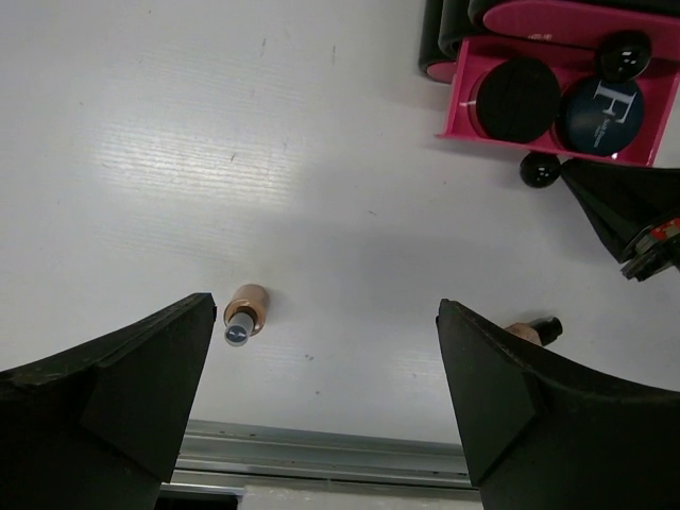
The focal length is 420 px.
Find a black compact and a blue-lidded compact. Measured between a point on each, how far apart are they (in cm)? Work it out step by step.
Black compact: at (517, 98), depth ~ 30.7 cm
Blue-lidded compact: at (601, 115), depth ~ 31.6 cm
Offset across the image ~ 6.9 cm
Depth offset = 31.6 - 30.7 = 0.9 cm
Total distance = sqrt(offset across the image**2 + depth offset**2) = sqrt(6.9**2 + 0.9**2) = 7.0 cm
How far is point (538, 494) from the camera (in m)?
0.078
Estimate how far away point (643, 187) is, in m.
0.296
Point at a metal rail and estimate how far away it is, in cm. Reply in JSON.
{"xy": [319, 452], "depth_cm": 45.4}
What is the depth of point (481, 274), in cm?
43.1
